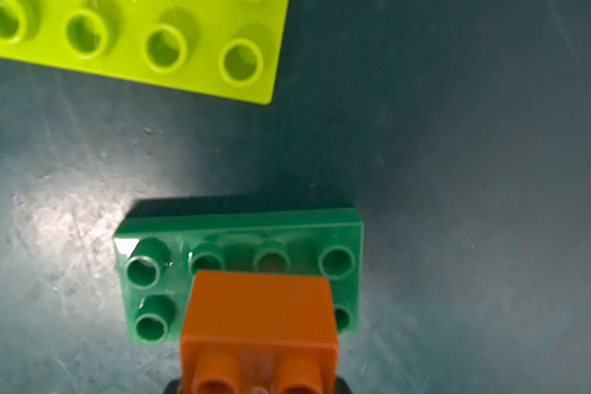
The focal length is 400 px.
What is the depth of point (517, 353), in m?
0.125
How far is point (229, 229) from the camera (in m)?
0.101
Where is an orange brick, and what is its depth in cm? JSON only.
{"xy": [258, 329], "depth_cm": 7.9}
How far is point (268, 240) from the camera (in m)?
0.101
